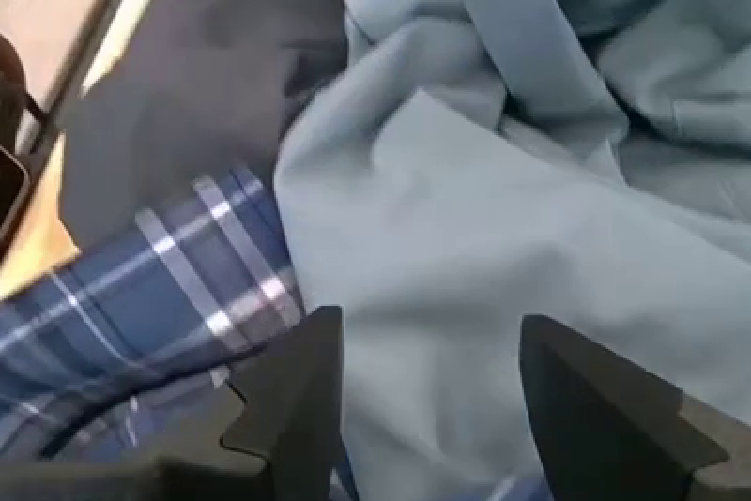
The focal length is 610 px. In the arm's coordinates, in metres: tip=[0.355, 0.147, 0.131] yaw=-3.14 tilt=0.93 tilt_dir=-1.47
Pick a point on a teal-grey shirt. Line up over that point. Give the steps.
Teal-grey shirt: at (564, 248)
Where the gripper would land: (443, 392)
Error right in the image ~ 0.031 m
Error up in the image ~ 0.032 m
Image right, in the arm's axes = (cos(yaw), sin(yaw)) = (cos(-3.14), sin(-3.14)) = (-1.000, -0.002)
Image up, in the arm's axes = (-sin(yaw), cos(yaw)) = (0.002, -1.000)
Move = error right * image right + error up * image up = 0.031 * (-1.000, -0.002) + 0.032 * (0.002, -1.000) = (-0.031, -0.032) m
Goal = tip + move = (0.355, 0.147) + (-0.031, -0.032) = (0.324, 0.115) m
Distance to move = sqrt((-0.031)**2 + (-0.032)**2) = 0.045 m
Lined up before the move (within 0.02 m)? 0.045 >= 0.02, so no
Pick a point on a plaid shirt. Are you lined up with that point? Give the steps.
Plaid shirt: at (132, 342)
Where the gripper would land: (443, 392)
Error right in the image ~ -0.086 m
Error up in the image ~ 0.021 m
Image right, in the arm's axes = (cos(yaw), sin(yaw)) = (cos(-3.14), sin(-3.14)) = (-1.000, -0.002)
Image up, in the arm's axes = (-sin(yaw), cos(yaw)) = (0.002, -1.000)
Move = error right * image right + error up * image up = -0.086 * (-1.000, -0.002) + 0.021 * (0.002, -1.000) = (0.086, -0.021) m
Goal = tip + move = (0.355, 0.147) + (0.086, -0.021) = (0.441, 0.126) m
Distance to move = sqrt(0.086**2 + (-0.021)**2) = 0.089 m
Lined up (within 0.02 m)? 0.089 >= 0.02, so no
